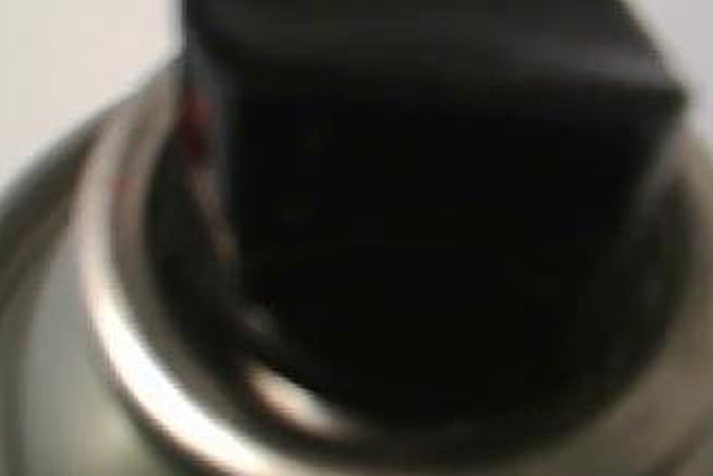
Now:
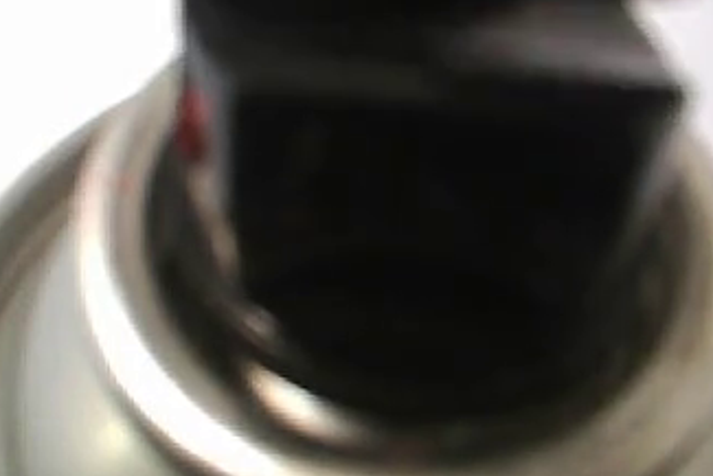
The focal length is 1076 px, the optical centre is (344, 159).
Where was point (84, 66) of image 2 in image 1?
[128, 25]
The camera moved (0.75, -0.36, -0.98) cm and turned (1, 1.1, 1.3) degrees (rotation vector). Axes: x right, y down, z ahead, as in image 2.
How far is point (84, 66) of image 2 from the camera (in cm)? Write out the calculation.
In image 1: (128, 25)
Lens distortion: small
With the camera's turn undone = (128, 25) rotated by (-1, -1.1, -1.3) degrees = (104, 49)
Disparity in x = 104 − 84 = 20 px
Pixels from centre = 104 − 344 = -240 px
Depth = (focal length × move right − pixels from centre × move ahead) ÷ disparity = (1076 × 0.75 − (-240) × (-0.98)) ÷ 20 = (807 − 235.2) ÷ 20 = 571.8 ÷ 20 = 28.6 cm
